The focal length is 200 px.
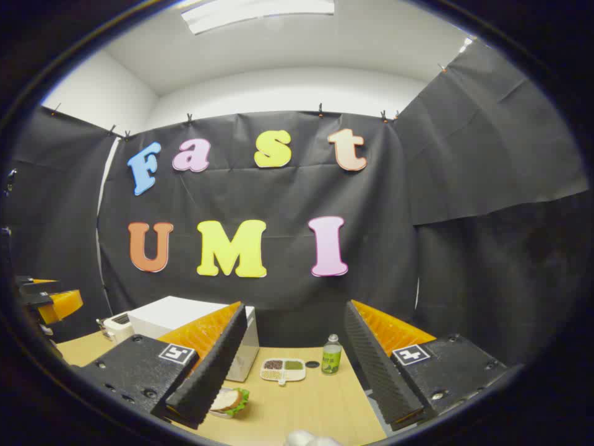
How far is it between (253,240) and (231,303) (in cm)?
37.8

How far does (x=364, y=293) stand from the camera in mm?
871

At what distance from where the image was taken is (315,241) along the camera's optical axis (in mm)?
923

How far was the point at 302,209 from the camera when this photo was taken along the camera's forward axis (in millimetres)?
951

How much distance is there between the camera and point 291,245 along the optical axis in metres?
0.92

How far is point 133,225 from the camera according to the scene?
0.89 m

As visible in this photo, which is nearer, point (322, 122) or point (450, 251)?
point (450, 251)

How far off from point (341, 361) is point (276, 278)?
1.716 feet

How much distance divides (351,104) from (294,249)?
112.7 centimetres

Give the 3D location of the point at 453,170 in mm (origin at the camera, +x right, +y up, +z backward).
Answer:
(646, 251, -592)

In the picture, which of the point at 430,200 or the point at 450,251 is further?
the point at 430,200

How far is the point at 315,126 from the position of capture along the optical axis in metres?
1.03

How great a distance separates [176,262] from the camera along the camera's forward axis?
876 mm

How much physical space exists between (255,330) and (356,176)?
947 millimetres

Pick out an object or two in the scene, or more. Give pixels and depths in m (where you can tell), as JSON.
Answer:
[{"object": "sandwich", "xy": [230, 401]}, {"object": "compartment dish", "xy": [282, 369], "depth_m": 0.531}]

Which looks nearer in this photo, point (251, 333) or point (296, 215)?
point (251, 333)

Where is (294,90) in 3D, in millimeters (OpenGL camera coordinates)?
(-6, 1077, -1110)

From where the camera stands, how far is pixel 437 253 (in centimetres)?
72.7
